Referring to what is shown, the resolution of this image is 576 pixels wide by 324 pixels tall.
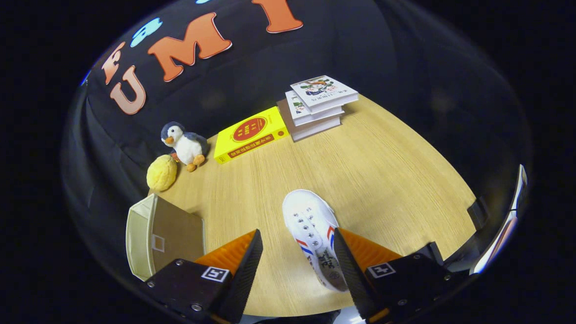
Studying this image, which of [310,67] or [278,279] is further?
[310,67]

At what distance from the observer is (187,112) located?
2.158 ft

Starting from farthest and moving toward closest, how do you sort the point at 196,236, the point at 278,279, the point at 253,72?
the point at 253,72, the point at 196,236, the point at 278,279

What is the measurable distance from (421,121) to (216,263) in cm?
107.0

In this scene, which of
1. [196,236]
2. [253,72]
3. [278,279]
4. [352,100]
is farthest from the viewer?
[253,72]

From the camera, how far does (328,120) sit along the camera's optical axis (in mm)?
451

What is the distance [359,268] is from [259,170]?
0.389m

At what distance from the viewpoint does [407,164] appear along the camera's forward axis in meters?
0.298

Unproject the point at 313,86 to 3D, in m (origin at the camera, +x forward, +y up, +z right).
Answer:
(0.509, 0.305, 0.088)

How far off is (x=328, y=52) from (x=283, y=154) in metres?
0.591

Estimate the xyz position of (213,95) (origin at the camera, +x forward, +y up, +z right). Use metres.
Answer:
(0.633, 0.355, -0.347)

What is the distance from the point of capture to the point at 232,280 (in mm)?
62

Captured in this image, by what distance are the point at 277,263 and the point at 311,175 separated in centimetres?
23.5

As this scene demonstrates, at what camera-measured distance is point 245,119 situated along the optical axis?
606 millimetres

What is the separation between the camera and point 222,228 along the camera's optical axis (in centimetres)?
33.5

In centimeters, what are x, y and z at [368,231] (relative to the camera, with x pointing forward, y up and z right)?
(24.0, -14.2, 14.4)

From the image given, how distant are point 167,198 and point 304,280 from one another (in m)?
0.575

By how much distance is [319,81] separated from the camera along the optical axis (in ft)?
1.756

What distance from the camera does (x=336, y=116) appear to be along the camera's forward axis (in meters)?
0.447

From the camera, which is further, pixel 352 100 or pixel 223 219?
pixel 352 100

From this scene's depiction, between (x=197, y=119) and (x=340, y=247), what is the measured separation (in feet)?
2.764

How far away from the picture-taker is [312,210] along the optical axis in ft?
0.842

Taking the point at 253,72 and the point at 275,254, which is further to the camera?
the point at 253,72
